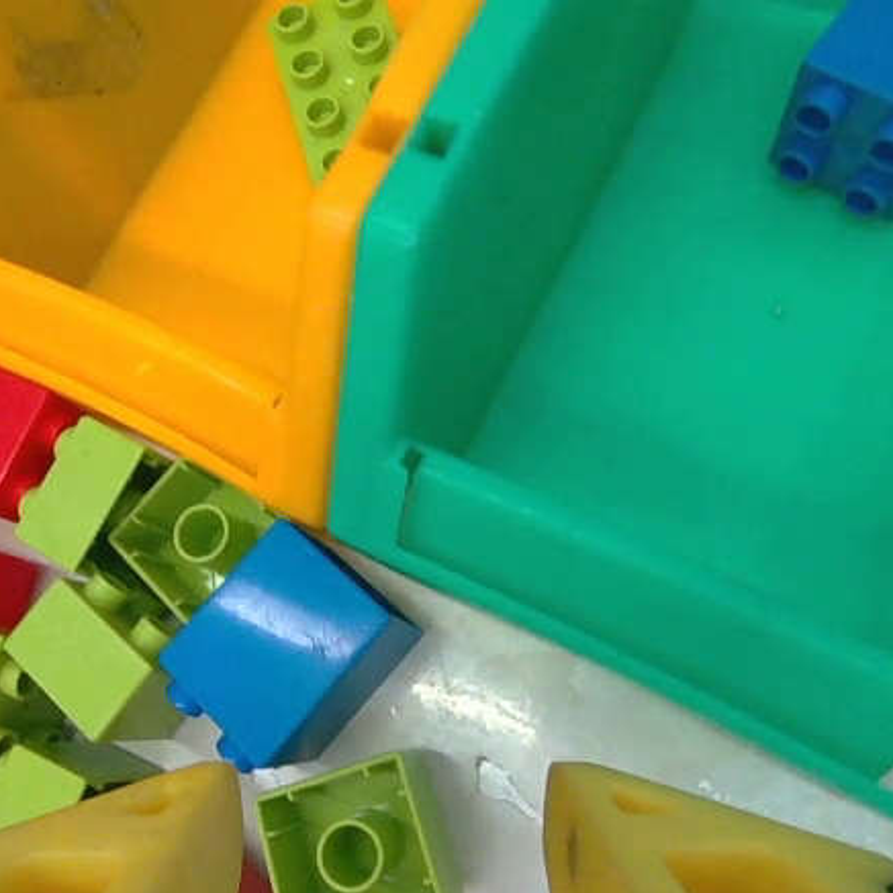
Q: Would a gripper nudging the blue brick seen at (295, 642) straight to the image's vertical midline push it right or left?
[a] right [b] left
A: a
Q: Does hugging the right side of the frame give more or less clearance from the blue brick seen at (295, 642) than hugging the left side?
[a] more [b] less
A: a
